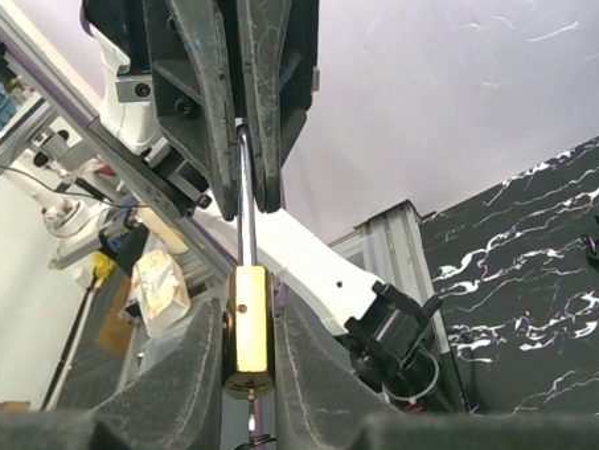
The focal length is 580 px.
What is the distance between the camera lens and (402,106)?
0.801 metres

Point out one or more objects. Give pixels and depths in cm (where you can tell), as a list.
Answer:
- lock [249, 319]: 12.8 cm
- key [250, 416]

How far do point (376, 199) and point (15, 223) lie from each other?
2.580 m

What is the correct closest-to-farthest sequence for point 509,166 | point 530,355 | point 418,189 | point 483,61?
point 530,355, point 483,61, point 509,166, point 418,189

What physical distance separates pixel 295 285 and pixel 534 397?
260 mm

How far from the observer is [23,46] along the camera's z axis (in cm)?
68.6

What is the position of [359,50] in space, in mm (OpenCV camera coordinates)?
(76, -225, 754)

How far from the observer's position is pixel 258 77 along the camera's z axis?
0.163 m

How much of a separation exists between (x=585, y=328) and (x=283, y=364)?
581mm

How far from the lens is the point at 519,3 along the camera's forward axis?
71.7 centimetres

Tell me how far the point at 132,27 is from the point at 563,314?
557mm

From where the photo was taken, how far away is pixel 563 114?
79.9 cm

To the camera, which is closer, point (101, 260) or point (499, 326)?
point (499, 326)

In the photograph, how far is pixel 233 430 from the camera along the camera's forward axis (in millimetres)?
770

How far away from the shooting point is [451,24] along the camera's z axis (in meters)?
0.733

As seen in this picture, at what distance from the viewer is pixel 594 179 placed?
73.0 centimetres

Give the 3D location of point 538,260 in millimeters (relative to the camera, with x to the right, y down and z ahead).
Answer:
(279, 41, 690)

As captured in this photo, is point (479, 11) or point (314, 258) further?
point (479, 11)
